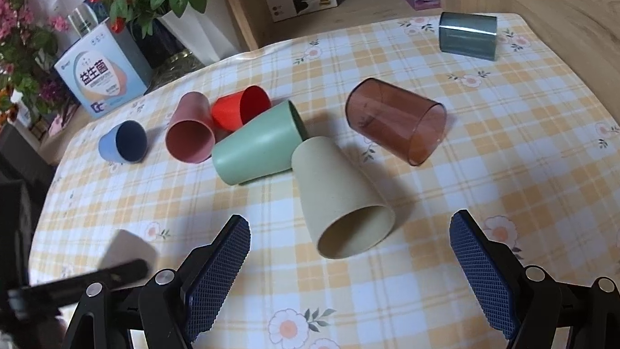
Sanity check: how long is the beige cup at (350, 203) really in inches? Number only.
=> 4.7
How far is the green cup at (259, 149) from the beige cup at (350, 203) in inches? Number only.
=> 5.1
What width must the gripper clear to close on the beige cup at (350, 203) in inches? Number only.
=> 2.4
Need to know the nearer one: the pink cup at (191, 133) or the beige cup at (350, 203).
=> beige cup
